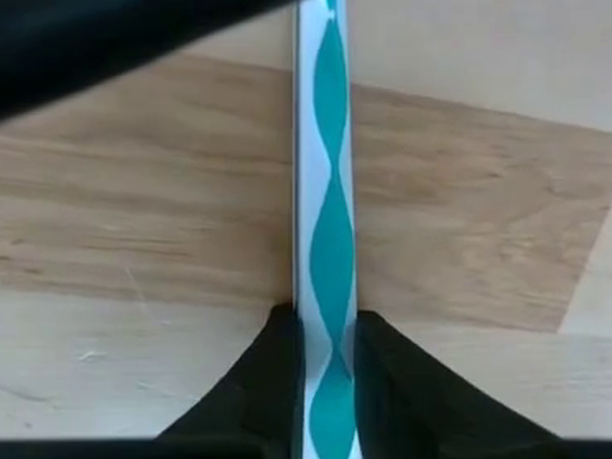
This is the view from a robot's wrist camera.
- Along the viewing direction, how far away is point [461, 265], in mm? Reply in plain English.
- In this image, the depth of point [461, 265] is roughly 101 mm.
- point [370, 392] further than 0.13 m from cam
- No
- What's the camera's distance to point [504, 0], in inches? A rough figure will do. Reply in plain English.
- In camera coordinates, point [504, 0] has a depth of 3 in.
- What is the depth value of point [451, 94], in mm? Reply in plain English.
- From the viewpoint of this photo, point [451, 94] is 89 mm away.
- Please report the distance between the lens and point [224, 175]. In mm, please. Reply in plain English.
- The camera sees point [224, 175] at a depth of 88 mm.
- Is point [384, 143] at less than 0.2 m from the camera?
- Yes
